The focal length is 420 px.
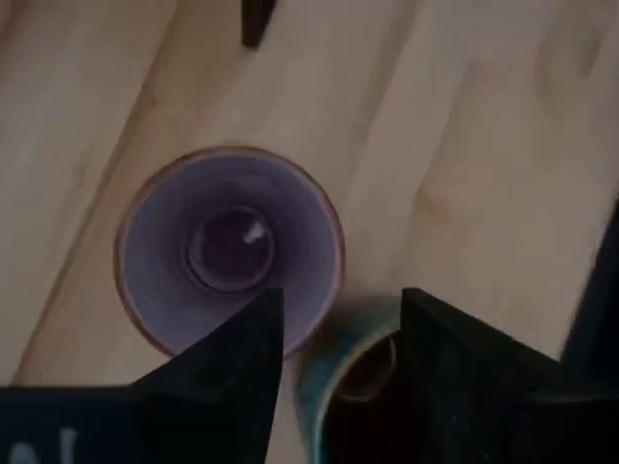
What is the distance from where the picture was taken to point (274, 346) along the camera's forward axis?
0.09 meters

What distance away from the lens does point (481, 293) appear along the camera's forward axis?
0.29 m

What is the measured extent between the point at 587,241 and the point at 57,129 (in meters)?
0.37

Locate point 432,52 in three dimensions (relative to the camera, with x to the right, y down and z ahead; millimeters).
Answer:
(83, -121, 281)

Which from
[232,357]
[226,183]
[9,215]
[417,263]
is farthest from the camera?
[417,263]

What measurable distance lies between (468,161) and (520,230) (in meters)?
0.06

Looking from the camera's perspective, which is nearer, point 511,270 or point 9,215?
point 9,215

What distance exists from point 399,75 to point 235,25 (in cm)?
10.9

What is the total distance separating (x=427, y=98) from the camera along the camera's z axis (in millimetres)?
281

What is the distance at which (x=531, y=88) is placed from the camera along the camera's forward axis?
29.7 centimetres

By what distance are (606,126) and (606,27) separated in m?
0.07

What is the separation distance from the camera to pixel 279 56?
262 mm

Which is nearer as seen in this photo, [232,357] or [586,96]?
[232,357]

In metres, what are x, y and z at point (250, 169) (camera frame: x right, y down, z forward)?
(-0.023, -0.024, 0.161)

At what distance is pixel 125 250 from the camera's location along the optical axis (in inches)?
5.65

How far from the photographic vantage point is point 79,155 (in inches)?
9.51

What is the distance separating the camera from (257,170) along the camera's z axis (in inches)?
6.37

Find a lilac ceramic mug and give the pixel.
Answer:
(228,248)
